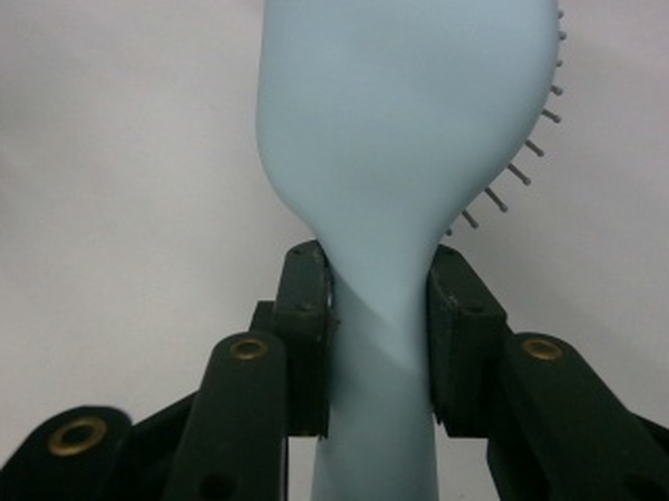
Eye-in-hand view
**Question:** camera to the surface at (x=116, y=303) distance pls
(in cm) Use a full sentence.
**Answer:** Relative to the camera, the surface at (x=116, y=303) sits at a depth of 20.1 cm.

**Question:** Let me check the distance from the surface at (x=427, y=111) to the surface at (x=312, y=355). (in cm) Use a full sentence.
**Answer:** The segment joining the surface at (x=427, y=111) and the surface at (x=312, y=355) has a length of 4.6 cm.

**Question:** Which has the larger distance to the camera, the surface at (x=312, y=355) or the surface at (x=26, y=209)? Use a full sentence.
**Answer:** Between the surface at (x=26, y=209) and the surface at (x=312, y=355), the one that lies farther from the camera is the surface at (x=26, y=209).

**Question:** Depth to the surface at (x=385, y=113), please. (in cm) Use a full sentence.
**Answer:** From where the picture was taken, the surface at (x=385, y=113) is about 8.0 cm away.

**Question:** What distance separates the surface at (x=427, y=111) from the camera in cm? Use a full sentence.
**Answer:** The distance from the camera to the surface at (x=427, y=111) is 7.9 cm.

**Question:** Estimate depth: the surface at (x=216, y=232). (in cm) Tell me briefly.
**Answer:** The depth of the surface at (x=216, y=232) is 20.3 cm.

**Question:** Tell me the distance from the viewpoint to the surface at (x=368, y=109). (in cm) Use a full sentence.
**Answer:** The surface at (x=368, y=109) has a depth from the camera of 8.1 cm.

